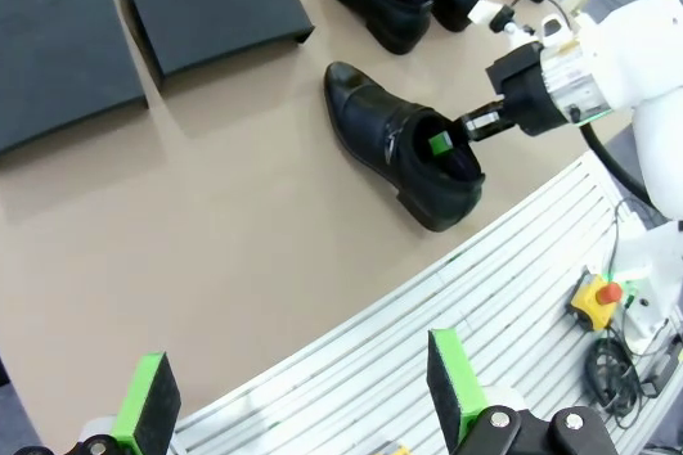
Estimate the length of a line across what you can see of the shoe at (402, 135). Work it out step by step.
Actual size ≈ 10.4 cm
Edges: (370, 168), (430, 108)
Size in pixels = √((430 − 370)² + (168 − 108)²) = 85 px
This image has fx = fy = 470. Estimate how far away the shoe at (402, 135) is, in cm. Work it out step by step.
Depth = focal length × actual size / size in pixels = 470 × 10.4 / 85 = 57.5 cm
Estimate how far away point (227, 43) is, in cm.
55.5
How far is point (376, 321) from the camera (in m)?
0.692
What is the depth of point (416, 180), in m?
0.516
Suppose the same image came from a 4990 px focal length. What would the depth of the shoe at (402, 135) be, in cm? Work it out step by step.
Depth = focal length × actual size / size in pixels = 4990 × 10.4 / 85 = 610.5 cm
